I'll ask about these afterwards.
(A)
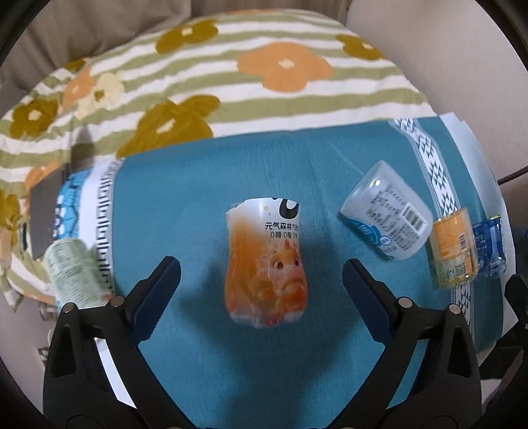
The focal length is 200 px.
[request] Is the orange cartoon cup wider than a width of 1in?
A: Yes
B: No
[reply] A
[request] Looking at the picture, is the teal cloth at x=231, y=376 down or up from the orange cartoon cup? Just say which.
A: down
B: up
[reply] A
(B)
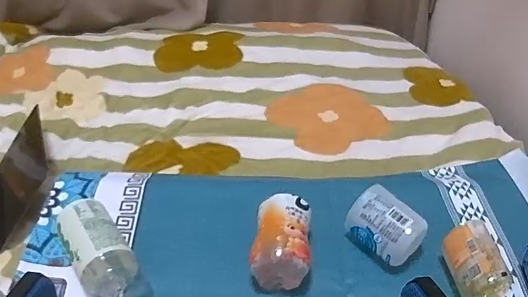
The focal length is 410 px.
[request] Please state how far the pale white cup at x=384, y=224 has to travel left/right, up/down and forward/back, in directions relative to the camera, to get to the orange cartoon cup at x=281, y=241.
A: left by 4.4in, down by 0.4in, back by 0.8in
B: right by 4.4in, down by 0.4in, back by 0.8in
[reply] A
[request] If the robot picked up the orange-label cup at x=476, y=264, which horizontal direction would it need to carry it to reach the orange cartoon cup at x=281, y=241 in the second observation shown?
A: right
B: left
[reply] B
